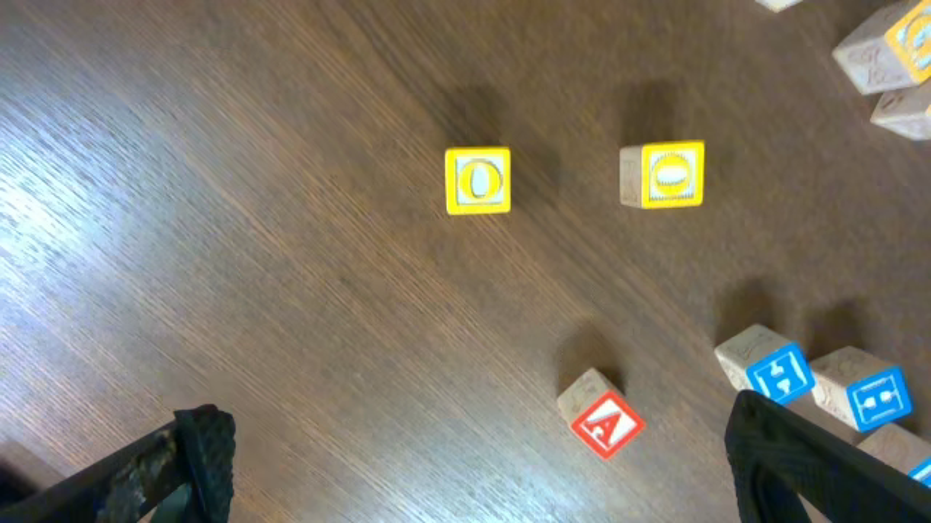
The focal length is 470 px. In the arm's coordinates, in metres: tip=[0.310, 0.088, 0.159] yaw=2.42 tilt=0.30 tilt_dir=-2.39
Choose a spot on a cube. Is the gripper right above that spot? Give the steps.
Cube: at (861, 391)
Where the gripper would land: (455, 274)
Offset right in the picture: about 0.217 m
Offset up in the picture: about -0.058 m
Picture right, in the arm's axes = (cos(yaw), sin(yaw)) = (cos(2.42), sin(2.42)) = (-0.751, 0.661)
Picture up, in the arm's axes = (-sin(yaw), cos(yaw)) = (-0.661, -0.751)
Move = offset right * picture right + offset up * picture up = 0.217 * (-0.751, 0.661) + (-0.058) * (-0.661, -0.751) = (-0.125, 0.187) m
Goal = tip + move = (0.310, 0.088) + (-0.125, 0.187) = (0.185, 0.275) m
Length of the move = sqrt((-0.125)^2 + 0.187^2) = 0.225 m
Lined up (within 0.02 m)? 0.225 >= 0.02, so no
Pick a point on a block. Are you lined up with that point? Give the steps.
Block: at (661, 166)
Where the gripper would land: (455, 274)
Offset right in the picture: about 0.098 m
Offset up in the picture: about 0.058 m
Picture right, in the arm's axes = (cos(yaw), sin(yaw)) = (cos(2.42), sin(2.42)) = (-0.751, 0.661)
Picture up, in the arm's axes = (-sin(yaw), cos(yaw)) = (-0.661, -0.751)
Move = offset right * picture right + offset up * picture up = 0.098 * (-0.751, 0.661) + 0.058 * (-0.661, -0.751) = (-0.112, 0.021) m
Goal = tip + move = (0.310, 0.088) + (-0.112, 0.021) = (0.198, 0.109) m
Length of the move = sqrt((-0.112)^2 + 0.021^2) = 0.114 m
Lined up (within 0.02 m)? 0.114 >= 0.02, so no
